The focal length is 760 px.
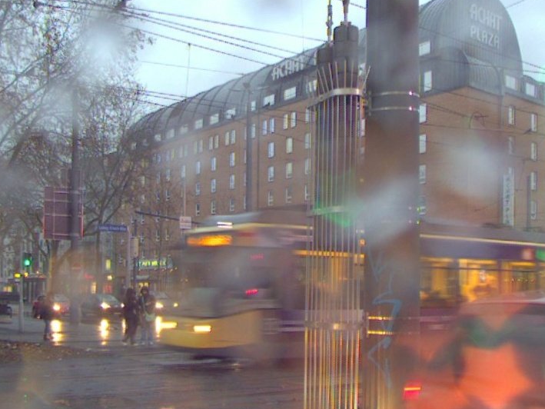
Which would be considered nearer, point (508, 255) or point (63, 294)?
point (508, 255)

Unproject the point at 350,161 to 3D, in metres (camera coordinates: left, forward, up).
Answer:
(-0.62, 6.26, 0.33)

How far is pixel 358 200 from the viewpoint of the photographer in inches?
249

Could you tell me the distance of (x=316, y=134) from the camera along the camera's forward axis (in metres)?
6.40

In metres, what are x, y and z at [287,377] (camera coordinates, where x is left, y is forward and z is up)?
(-0.11, 6.17, -1.37)

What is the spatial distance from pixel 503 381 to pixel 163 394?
766 cm

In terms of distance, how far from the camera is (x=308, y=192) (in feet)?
21.5

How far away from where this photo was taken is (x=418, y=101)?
6457 millimetres

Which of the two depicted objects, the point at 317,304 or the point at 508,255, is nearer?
the point at 317,304

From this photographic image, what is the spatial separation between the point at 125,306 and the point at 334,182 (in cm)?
1541

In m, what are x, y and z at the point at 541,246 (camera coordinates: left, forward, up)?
(-7.47, 22.03, -1.18)

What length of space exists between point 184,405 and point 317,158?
185 inches

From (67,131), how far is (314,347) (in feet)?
117

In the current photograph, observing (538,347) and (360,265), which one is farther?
(360,265)

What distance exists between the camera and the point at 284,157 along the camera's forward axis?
6306mm

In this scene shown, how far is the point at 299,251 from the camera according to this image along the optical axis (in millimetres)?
6329

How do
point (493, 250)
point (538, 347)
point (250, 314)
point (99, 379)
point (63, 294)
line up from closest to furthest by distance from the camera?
point (538, 347) < point (99, 379) < point (250, 314) < point (493, 250) < point (63, 294)

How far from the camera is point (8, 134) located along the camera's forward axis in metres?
41.8

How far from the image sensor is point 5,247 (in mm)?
37798

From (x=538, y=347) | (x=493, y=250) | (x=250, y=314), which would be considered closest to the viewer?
(x=538, y=347)

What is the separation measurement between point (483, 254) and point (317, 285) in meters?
15.1

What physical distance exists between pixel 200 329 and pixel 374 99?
10.0 meters

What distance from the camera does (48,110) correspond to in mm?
38210
